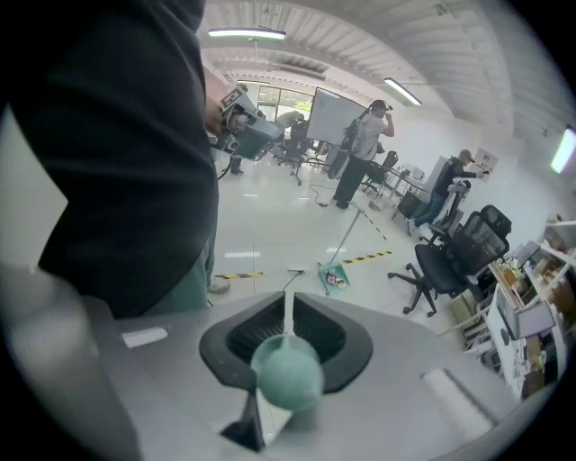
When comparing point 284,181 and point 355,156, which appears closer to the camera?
point 355,156

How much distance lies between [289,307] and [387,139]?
203.61 inches

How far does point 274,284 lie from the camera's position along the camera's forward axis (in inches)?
40.12

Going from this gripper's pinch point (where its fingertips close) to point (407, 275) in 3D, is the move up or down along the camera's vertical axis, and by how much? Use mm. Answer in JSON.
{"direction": "down", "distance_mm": 507}

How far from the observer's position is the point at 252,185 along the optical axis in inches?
86.92

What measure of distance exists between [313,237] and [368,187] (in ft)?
8.648

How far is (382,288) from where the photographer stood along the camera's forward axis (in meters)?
1.106

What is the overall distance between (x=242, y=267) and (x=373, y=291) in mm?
1205

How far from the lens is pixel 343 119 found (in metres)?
1.994

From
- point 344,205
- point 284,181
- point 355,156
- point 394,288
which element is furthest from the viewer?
point 284,181

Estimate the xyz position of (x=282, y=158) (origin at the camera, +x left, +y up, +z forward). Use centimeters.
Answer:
(22.4, 187.5, 341.1)

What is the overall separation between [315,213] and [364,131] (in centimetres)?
126.8

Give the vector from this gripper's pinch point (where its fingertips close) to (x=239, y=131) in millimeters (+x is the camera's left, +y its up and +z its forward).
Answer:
(111, 277, 159)

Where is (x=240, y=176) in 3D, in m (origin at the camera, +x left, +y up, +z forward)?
(0.970, 1.008, 2.466)

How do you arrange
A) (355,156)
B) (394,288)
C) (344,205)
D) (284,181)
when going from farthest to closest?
(284,181) > (344,205) > (355,156) > (394,288)

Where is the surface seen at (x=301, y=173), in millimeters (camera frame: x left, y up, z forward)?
(-273, 1295, 3095)

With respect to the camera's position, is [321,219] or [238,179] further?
[238,179]

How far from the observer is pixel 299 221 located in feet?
5.467

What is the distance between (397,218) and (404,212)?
0.457 m

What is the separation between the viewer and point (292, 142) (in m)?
3.115

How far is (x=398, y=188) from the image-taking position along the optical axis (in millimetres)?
3247

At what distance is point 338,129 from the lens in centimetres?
209.8

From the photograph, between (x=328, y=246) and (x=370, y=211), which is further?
(x=370, y=211)

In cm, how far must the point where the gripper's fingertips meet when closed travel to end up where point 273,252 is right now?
117.8

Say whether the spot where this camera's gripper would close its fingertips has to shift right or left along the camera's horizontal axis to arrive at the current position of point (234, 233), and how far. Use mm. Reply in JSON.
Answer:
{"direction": "left", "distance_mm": 578}

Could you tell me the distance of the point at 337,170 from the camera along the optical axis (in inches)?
73.25

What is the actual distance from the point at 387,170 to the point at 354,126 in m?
1.571
